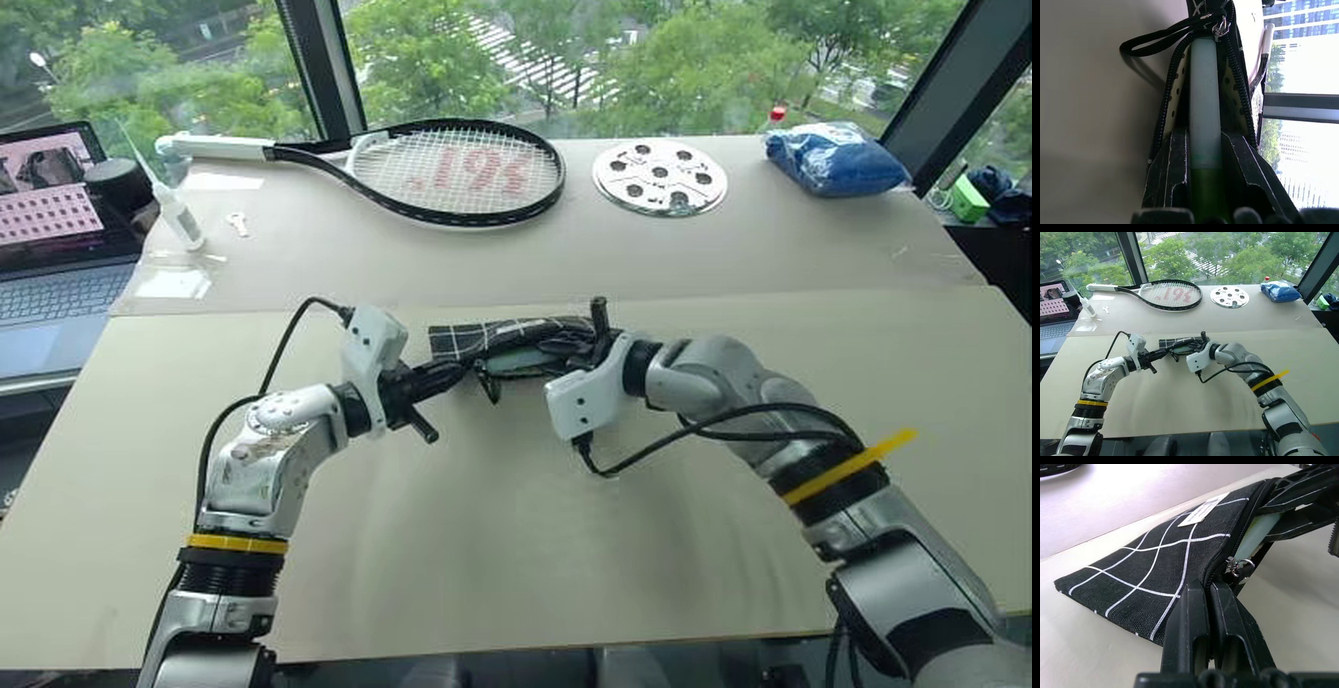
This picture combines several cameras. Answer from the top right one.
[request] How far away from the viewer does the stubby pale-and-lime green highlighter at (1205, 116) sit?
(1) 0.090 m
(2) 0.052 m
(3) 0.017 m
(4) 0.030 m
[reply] (1)
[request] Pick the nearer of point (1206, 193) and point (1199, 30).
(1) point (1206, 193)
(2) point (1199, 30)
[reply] (1)
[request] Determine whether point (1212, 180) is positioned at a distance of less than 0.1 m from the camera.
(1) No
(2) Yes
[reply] (2)
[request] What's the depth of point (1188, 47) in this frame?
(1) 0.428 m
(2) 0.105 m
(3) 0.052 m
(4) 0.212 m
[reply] (2)
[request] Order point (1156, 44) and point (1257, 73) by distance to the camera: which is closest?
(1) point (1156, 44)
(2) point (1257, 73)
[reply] (1)
